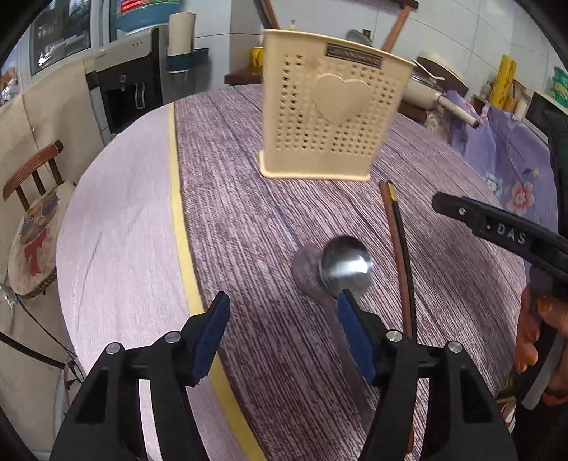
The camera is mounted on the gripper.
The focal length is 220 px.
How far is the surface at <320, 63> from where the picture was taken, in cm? about 14.0 cm
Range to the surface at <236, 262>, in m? about 0.164 m
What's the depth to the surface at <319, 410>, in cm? about 9.9 cm
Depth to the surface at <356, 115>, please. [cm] about 18.3 cm
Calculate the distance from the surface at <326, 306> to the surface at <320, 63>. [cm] about 19.1 cm
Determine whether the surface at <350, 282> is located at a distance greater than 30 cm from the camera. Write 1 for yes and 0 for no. 0
